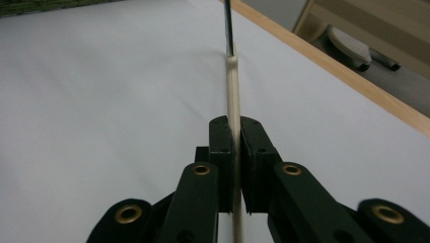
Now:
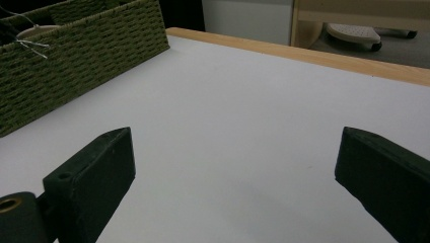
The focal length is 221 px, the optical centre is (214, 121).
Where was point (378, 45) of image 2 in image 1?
[366, 66]
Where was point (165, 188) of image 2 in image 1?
[138, 182]
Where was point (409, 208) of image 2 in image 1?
on the gripper
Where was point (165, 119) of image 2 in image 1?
[155, 86]
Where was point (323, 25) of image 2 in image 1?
[326, 27]
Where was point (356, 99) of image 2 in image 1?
[368, 134]
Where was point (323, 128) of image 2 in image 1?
[330, 156]
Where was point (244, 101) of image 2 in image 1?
[253, 95]
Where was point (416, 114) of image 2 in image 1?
[420, 171]
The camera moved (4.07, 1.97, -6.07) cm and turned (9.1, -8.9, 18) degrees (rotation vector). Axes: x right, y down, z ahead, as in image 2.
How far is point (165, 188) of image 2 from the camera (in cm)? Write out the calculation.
Same point in image 1: (138, 182)
Lens distortion: small
With the camera's turn undone = (138, 182) rotated by (-9.1, 8.9, -18) degrees = (199, 235)
Shift in y = 235 − 188 = 47 px
Pixels from centre = 235 − 121 = 114 px
Depth = (focal length × move down − pixels from centre × move ahead) / shift = (221 × 1.97 − 114 × (-6.07)) / 47 = (435.37 − (-691.98)) / 47 = 1127.35 / 47 = 24.0 cm
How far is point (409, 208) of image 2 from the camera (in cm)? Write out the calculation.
Same point in image 1: it moves with the camera, so can't triangulate
Depth ≈ 6.5 cm
